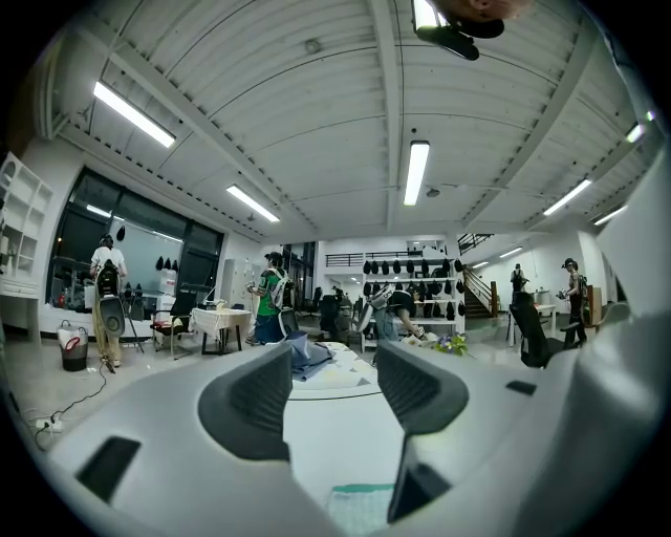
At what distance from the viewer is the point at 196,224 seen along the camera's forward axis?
114.03 inches

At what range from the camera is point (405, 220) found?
3.456 metres

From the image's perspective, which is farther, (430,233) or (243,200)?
(430,233)

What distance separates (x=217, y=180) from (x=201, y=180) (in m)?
0.314

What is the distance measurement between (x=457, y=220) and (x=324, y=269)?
405.1cm

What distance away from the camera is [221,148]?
1.364m

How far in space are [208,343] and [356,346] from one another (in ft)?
9.344

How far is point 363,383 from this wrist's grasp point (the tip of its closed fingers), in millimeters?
744

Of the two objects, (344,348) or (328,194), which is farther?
(328,194)

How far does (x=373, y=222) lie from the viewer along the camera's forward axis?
3.656 m

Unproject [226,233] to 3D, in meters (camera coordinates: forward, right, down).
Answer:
(3.534, -2.797, -0.873)

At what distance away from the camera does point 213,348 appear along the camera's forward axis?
209.5cm

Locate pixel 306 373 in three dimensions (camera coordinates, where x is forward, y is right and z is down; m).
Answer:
(0.686, -0.146, 0.527)

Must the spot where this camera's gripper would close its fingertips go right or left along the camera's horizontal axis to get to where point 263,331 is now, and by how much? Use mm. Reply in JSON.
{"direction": "left", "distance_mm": 935}

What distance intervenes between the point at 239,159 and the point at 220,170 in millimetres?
592

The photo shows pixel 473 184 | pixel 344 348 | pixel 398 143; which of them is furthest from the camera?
pixel 473 184

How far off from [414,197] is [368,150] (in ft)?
3.125

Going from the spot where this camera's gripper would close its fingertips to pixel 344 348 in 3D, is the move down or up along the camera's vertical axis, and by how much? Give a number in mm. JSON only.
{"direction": "down", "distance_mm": 570}

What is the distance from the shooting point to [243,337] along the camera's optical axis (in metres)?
2.304

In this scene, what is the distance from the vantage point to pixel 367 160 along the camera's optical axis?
187.7 cm

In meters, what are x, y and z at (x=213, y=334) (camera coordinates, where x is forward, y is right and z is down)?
(1.718, -1.653, 0.900)

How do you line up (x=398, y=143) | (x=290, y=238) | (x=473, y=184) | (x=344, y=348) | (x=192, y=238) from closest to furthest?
(x=344, y=348) → (x=398, y=143) → (x=473, y=184) → (x=192, y=238) → (x=290, y=238)

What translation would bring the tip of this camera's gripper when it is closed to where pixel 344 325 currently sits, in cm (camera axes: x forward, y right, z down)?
(288.0, 15.3, 109.4)

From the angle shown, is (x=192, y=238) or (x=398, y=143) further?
(x=192, y=238)

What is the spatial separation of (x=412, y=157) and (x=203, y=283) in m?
4.576

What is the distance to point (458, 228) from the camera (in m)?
3.175

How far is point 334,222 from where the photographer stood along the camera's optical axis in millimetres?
3747
